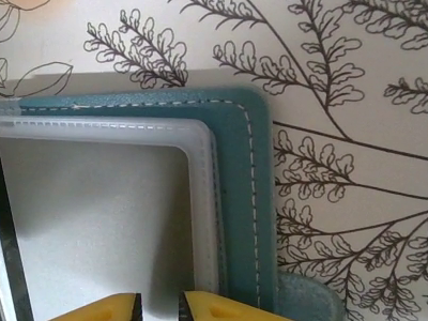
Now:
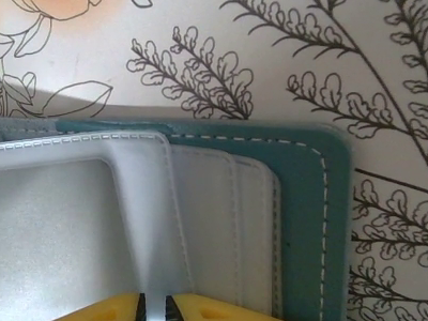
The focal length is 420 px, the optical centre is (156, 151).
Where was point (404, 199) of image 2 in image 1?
[312, 144]
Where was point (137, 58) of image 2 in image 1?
[92, 39]
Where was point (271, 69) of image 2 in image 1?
[199, 40]
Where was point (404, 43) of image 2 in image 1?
[299, 12]
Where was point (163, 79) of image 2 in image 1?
[114, 56]
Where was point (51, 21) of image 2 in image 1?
[19, 12]
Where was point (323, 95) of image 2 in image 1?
[242, 60]
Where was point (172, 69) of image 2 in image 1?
[121, 46]
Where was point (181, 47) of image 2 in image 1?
[127, 27]
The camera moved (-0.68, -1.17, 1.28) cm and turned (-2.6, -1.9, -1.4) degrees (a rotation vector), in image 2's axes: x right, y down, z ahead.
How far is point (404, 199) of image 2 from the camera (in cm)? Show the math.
Match in image 1: (312, 144)
Lens distortion: small
With the camera's turn undone = (312, 144) rotated by (2.6, 1.9, 1.4) degrees = (329, 129)
Parallax in x = 329 − 404 = -75 px
Pixels from centre = 329 − 156 = 173 px
Depth = (focal length × move right − pixels from centre × move ahead) ÷ parallax = (420 × (-0.68) − 173 × 1.28) ÷ (-75) = (-285.6 − 221.44) ÷ (-75) = -507.04 ÷ (-75) = 6.8 cm
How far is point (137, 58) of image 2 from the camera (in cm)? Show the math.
Match in image 1: (92, 39)
Lens distortion: small
With the camera's turn undone = (92, 39) rotated by (2.6, 1.9, 1.4) degrees = (108, 17)
Parallax in y = 17 − 58 = -41 px
Pixels from centre = 17 − 151 = -134 px
Depth = (focal length × move down − pixels from centre × move ahead) ÷ parallax = (420 × (-1.17) − (-134) × 1.28) ÷ (-41) = (-491.4 − (-171.52)) ÷ (-41) = -319.88 ÷ (-41) = 7.8 cm
